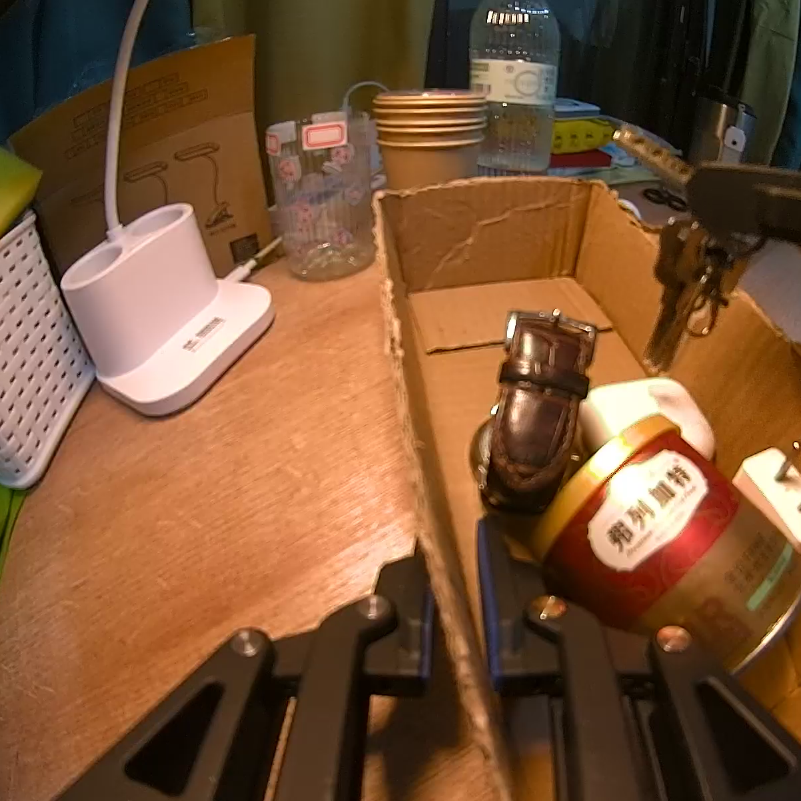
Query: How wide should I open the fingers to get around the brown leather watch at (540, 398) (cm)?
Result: 2.0
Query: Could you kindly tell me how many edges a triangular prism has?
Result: Nine edges
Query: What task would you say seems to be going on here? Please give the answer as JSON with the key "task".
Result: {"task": "handling small items in a container on a table with grippers"}
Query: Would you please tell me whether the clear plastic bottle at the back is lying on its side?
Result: No, the bottle is standing upright.
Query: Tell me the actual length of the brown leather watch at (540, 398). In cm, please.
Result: 5.3
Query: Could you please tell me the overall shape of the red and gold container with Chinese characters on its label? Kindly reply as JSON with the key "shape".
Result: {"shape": "cylinder"}
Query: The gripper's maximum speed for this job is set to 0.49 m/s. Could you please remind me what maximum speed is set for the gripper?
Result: The gripper's maximum speed is set to 0.49 m/s.
